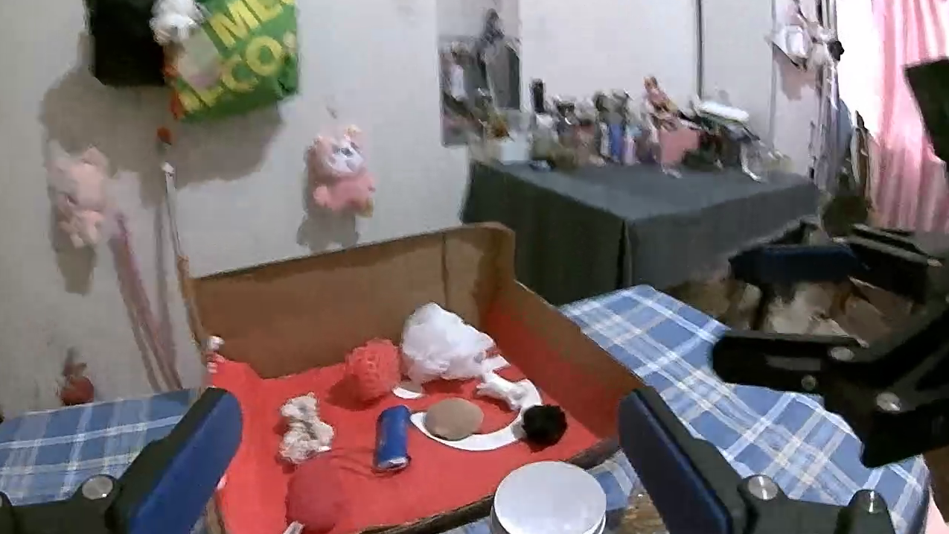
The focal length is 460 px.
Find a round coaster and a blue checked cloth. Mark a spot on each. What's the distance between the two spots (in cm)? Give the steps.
Round coaster: at (454, 420), depth ≈ 41.7 cm
Blue checked cloth: at (669, 349), depth ≈ 50.9 cm
Difference in the image plane ≈ 28.1 cm
Depth difference = 50.9 - 41.7 = 9.2 cm
Total distance = √(difference in the image plane² + depth difference²) = √(28.1² + 9.2²) = 29.6 cm
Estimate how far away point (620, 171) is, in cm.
130.8
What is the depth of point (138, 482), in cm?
6.5
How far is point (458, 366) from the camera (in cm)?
46.1
